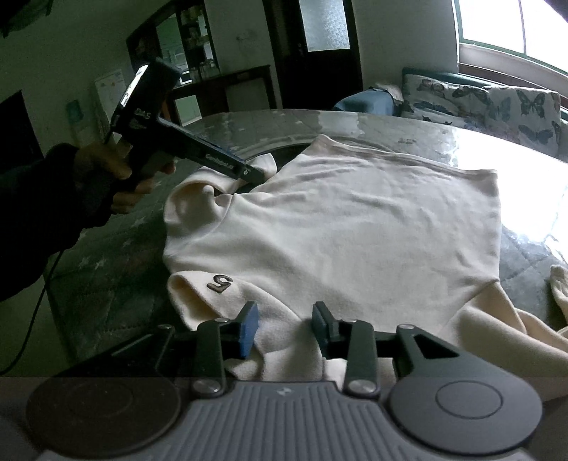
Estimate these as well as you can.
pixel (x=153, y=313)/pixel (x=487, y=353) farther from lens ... Pixel (x=153, y=313)
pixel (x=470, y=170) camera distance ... 26.7 centimetres
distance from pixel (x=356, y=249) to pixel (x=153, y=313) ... 17.2 centimetres
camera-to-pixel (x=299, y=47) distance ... 196.9 centimetres
